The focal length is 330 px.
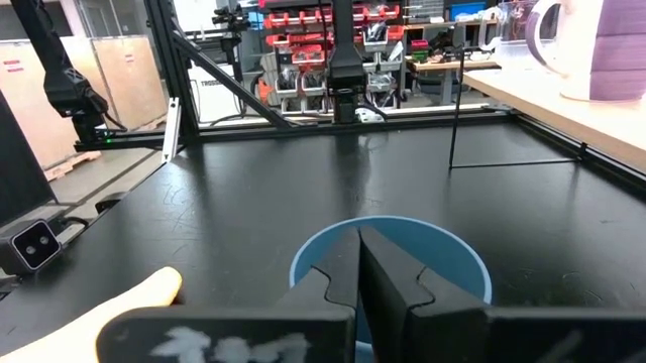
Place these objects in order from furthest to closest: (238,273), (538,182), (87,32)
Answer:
(87,32), (538,182), (238,273)

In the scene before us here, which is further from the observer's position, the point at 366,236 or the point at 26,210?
the point at 26,210

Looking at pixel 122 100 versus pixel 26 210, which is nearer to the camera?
pixel 26 210

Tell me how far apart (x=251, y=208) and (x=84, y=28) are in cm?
460.6

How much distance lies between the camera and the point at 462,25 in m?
3.08

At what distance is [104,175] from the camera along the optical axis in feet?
9.30

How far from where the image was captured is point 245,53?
3.45 meters

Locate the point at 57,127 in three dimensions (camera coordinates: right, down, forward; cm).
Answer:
(-227.7, -46.9, 274.7)

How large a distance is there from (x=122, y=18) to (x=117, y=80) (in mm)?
1099

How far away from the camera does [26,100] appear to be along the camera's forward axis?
252.0cm

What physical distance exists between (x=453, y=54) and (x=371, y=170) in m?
2.33

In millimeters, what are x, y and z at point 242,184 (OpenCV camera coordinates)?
(-134, 2, 532)

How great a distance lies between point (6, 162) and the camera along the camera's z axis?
188.5 cm

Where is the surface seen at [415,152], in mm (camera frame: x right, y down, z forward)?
(166, -55, 600)

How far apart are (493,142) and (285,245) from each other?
1.517ft

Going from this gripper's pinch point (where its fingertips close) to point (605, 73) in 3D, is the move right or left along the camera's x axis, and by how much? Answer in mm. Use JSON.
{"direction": "right", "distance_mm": 215}

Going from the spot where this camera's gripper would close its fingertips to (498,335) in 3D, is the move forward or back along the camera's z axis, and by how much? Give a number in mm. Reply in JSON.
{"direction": "back", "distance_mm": 74}

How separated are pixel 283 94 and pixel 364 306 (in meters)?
2.46

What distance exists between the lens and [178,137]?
72.4 centimetres

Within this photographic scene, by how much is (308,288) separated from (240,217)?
0.39 m

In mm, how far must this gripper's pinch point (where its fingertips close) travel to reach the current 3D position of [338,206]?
336

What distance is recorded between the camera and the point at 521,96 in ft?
1.01

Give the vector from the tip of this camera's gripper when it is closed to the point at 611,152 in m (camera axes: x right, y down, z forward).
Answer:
(0.172, -0.038, 0.097)

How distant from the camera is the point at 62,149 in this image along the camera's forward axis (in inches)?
109.94

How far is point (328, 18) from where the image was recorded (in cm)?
208.2

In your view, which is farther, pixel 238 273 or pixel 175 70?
pixel 175 70

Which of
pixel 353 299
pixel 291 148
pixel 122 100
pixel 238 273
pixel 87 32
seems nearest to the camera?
pixel 353 299
